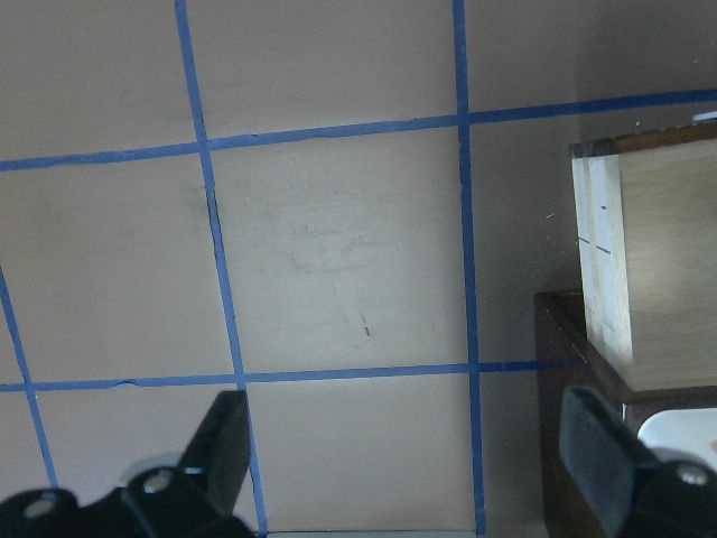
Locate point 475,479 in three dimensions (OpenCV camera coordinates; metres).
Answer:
(0.112, 0.220, 0.544)

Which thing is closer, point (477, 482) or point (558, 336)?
point (558, 336)

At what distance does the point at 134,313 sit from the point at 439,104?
0.362m

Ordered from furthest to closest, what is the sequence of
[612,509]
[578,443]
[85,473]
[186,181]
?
[85,473] > [186,181] > [578,443] > [612,509]

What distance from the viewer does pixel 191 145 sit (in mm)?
486

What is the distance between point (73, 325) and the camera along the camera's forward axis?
54.4 centimetres

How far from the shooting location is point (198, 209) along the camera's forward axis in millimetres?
500

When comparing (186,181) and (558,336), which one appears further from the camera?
(186,181)

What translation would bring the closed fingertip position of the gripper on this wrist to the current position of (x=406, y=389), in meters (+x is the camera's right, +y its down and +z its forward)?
(0.027, 0.084, 0.367)

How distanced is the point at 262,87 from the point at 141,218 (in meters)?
0.173

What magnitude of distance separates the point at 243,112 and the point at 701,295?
1.289 ft

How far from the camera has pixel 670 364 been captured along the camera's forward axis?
0.362 m

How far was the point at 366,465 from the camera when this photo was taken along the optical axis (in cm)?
55.2

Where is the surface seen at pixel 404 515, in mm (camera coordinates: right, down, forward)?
(40, 266, 563)

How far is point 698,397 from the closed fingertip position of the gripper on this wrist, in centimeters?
21.7

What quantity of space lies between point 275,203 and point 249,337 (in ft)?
0.459

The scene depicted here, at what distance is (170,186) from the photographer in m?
0.498

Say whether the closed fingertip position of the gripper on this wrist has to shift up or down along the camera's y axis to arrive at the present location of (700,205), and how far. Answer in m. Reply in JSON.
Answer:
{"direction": "up", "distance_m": 0.079}

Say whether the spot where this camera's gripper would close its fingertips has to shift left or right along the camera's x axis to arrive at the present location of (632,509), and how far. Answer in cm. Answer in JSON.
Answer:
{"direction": "right", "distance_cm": 3.0}

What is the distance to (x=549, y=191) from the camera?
468mm

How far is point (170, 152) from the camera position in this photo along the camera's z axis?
0.489m

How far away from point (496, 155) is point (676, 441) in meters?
0.269

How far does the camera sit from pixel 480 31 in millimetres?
441

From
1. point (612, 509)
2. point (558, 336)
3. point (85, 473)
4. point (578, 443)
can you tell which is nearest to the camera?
point (612, 509)

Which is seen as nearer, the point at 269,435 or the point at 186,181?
the point at 186,181

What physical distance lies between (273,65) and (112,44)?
0.488ft

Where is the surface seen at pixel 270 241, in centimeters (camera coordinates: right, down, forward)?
(-9.3, -2.5, 50.2)
